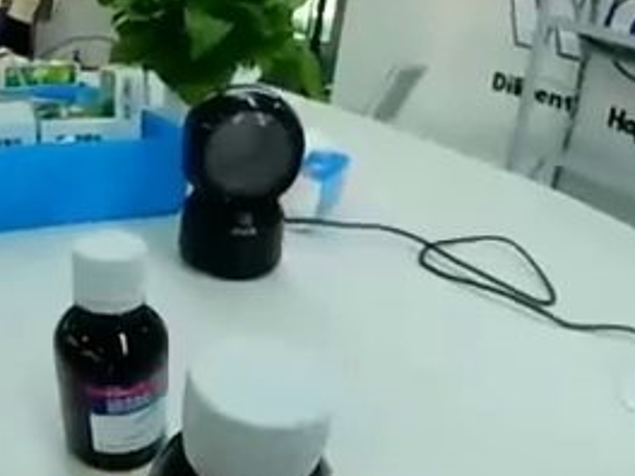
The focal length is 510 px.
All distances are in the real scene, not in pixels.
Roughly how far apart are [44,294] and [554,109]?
2619 millimetres

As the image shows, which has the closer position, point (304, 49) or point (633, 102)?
point (304, 49)

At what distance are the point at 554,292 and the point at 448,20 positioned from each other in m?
2.763

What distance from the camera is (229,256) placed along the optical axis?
366 mm

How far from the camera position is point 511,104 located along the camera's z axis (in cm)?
261.9

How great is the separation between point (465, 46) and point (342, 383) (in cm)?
287.6

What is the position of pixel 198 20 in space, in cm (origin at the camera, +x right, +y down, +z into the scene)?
(-15.2, -29.1, 62.1)

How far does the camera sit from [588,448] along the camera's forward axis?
253 mm

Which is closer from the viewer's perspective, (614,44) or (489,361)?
(489,361)

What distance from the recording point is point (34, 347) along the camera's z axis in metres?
0.258

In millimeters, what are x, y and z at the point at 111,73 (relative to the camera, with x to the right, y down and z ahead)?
(-201, -167, 460)

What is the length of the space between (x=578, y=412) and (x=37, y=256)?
406 mm

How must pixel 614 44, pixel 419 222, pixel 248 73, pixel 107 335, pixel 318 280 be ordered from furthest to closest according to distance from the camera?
pixel 614 44
pixel 248 73
pixel 419 222
pixel 318 280
pixel 107 335

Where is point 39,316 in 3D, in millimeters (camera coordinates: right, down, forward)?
(-175, 49, 286)

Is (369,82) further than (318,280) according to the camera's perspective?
Yes

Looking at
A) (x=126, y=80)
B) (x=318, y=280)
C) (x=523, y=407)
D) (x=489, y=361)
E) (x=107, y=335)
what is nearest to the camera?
(x=107, y=335)

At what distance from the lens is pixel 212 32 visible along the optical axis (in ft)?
2.055

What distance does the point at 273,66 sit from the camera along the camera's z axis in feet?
2.419

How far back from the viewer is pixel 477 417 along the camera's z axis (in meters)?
0.271

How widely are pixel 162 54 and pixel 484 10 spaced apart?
8.272 ft

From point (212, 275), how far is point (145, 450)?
192 millimetres

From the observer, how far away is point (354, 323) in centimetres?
34.7

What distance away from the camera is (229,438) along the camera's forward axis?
8.6 centimetres
